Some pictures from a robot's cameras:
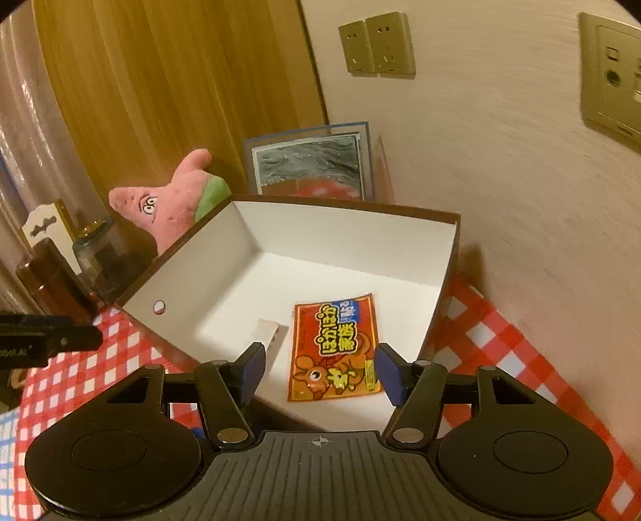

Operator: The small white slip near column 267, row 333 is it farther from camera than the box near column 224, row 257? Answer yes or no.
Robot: no
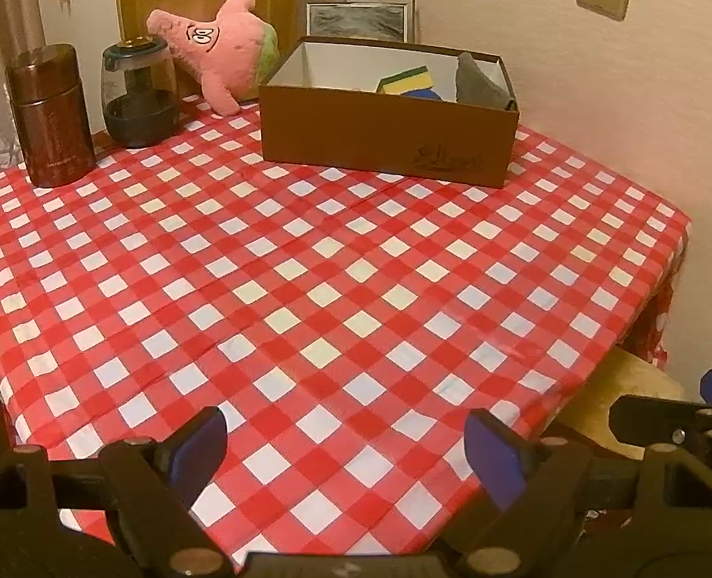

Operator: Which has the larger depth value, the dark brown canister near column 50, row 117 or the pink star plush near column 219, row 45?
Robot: pink star plush
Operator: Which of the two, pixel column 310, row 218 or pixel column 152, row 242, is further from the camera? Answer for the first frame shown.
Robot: pixel column 152, row 242
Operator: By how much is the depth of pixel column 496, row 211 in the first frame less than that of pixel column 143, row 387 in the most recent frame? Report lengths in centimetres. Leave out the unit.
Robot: 13.4
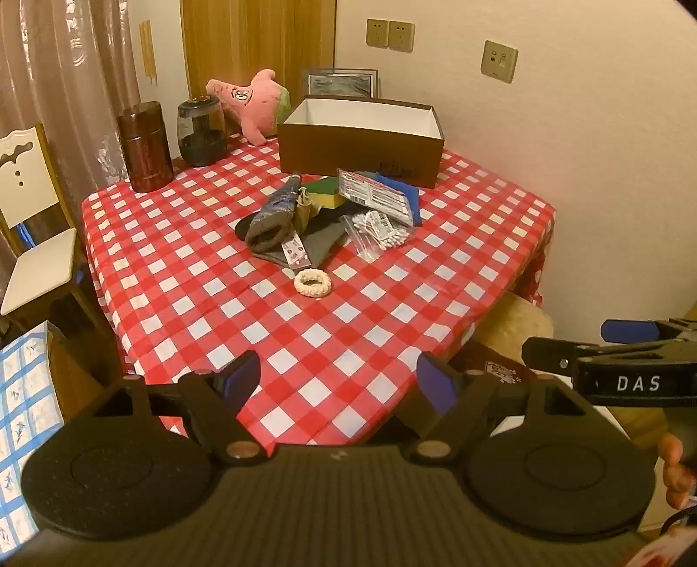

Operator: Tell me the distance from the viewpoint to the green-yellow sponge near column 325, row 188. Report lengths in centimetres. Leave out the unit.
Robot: 50.8
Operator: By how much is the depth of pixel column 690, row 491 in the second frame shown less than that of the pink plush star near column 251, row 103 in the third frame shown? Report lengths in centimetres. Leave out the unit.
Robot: 64.4
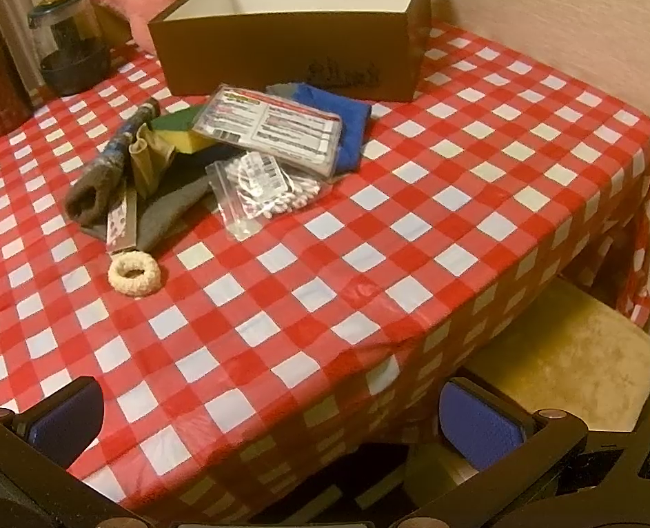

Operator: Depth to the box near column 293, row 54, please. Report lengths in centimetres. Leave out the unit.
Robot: 58.1
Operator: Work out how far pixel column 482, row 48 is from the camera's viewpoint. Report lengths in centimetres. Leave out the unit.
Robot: 67.4
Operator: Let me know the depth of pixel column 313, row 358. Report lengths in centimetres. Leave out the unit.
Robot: 36.6
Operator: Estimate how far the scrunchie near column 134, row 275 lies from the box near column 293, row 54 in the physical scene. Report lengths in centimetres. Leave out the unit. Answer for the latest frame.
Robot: 32.3
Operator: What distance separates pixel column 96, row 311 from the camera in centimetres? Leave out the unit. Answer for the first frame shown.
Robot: 50.5
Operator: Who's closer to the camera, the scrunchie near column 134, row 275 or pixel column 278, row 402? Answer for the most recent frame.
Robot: pixel column 278, row 402
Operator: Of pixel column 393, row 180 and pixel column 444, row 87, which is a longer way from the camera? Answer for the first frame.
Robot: pixel column 393, row 180
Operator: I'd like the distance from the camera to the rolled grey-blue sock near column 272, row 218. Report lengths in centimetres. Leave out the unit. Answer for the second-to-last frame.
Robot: 45.6
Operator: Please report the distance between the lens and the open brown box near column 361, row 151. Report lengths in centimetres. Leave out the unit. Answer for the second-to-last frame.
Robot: 61.8
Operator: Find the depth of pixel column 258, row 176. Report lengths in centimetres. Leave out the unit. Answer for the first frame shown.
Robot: 48.8
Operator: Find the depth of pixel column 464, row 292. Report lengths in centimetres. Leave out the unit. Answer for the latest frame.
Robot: 39.6
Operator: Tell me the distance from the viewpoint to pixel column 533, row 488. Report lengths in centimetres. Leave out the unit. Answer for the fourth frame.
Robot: 7.0
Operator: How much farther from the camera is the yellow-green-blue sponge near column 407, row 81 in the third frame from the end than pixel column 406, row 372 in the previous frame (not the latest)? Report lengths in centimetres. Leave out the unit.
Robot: 30.2
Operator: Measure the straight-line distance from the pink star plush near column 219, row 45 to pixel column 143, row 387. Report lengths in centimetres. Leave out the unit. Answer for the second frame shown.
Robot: 58.4
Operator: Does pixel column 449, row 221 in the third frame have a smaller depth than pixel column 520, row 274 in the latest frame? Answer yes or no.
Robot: no
